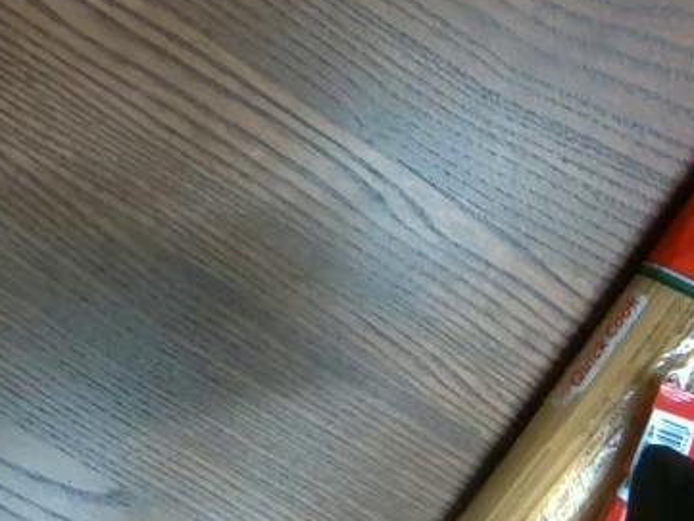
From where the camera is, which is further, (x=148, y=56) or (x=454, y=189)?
(x=454, y=189)

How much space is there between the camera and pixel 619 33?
0.237m

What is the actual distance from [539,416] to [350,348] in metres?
0.077

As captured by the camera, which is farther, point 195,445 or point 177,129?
point 195,445

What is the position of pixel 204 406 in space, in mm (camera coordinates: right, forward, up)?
(-55, 239, -57)

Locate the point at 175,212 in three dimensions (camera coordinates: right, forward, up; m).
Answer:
(-0.063, 0.225, 0.018)

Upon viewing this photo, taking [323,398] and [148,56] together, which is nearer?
[148,56]

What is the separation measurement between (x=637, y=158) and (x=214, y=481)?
206mm

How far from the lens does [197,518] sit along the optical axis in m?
0.246

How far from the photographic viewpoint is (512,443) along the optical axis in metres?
0.258

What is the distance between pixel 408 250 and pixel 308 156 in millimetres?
52

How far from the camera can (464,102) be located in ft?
0.765

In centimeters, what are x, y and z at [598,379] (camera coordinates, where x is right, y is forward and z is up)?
(9.0, 23.3, -4.3)

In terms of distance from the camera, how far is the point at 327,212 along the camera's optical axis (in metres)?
0.233

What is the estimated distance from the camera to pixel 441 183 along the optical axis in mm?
237

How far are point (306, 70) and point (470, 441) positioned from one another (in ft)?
0.517

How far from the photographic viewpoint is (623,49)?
0.781 feet

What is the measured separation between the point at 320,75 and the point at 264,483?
0.159 meters

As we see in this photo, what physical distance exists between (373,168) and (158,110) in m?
0.081

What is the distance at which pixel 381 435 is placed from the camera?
0.250m

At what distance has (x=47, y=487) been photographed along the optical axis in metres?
0.236
